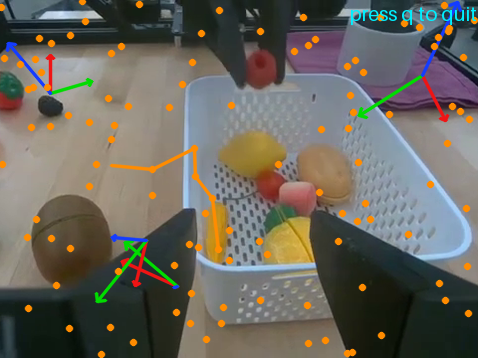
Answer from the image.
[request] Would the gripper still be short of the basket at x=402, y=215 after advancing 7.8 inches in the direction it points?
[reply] no
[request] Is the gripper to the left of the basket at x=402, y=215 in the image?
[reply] yes
